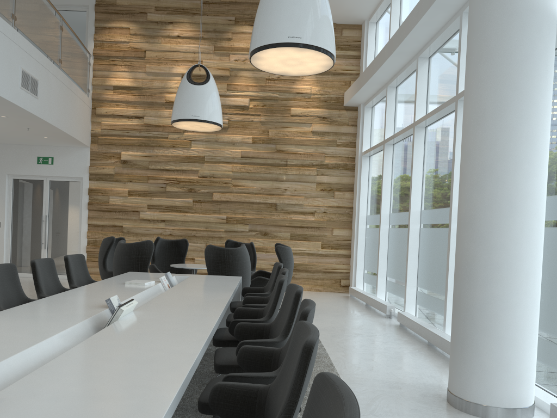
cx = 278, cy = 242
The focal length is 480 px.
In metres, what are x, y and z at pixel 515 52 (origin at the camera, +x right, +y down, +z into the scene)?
(1.79, -1.43, 3.65)

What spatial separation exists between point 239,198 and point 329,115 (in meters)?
2.81

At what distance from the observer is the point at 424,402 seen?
4045 millimetres

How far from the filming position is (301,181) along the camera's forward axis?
11.1 metres

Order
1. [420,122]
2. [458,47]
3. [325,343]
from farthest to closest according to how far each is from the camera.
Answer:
[420,122] → [458,47] → [325,343]

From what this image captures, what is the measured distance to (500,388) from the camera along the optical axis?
3707 millimetres

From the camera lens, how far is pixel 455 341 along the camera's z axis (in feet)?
13.1

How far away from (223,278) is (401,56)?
15.5 ft

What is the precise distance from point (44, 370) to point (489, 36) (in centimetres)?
380

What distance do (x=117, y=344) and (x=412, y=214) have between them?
6.01 m

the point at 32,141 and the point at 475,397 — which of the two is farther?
the point at 32,141

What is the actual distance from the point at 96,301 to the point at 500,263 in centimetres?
320

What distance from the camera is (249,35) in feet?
36.3

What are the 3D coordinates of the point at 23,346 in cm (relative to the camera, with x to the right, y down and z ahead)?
(-129, 53, 245)

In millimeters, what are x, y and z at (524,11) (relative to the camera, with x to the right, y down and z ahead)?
(1852, -1739, 3629)

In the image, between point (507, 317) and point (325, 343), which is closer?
point (507, 317)

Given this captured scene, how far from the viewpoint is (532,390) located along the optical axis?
379cm

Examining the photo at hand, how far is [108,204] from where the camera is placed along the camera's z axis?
1117 cm

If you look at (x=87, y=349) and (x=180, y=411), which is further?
(x=180, y=411)

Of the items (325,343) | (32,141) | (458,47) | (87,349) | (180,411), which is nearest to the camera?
(87,349)

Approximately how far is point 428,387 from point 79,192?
951 centimetres

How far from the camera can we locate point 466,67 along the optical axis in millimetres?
3996

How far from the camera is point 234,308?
5.78 m
